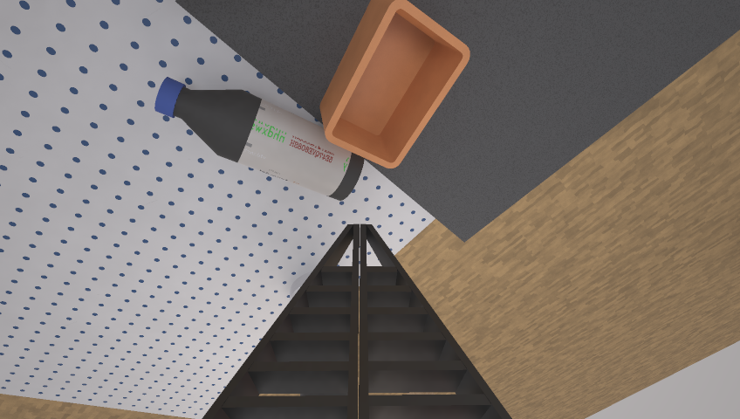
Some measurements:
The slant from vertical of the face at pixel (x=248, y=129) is 65°.
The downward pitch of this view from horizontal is 52°.
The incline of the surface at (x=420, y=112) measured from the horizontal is 90°.
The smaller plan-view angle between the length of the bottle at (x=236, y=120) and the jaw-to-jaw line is 29°.
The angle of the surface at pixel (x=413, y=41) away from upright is 90°.
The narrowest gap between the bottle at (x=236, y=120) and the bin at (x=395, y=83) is 4 mm.
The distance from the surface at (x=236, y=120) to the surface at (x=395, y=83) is 158 mm.
